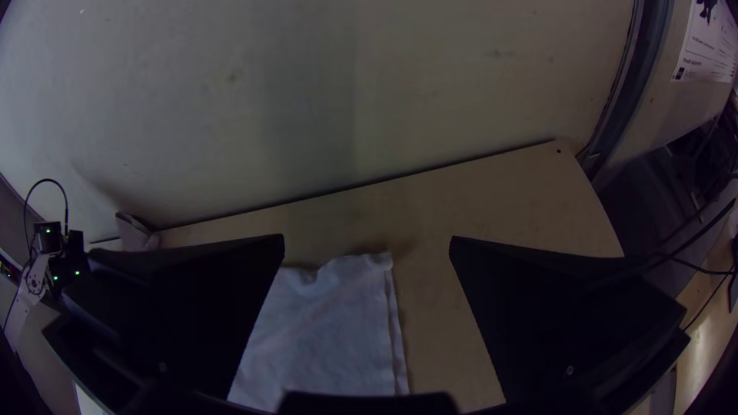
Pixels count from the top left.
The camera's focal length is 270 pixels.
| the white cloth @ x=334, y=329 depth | 24 centimetres |
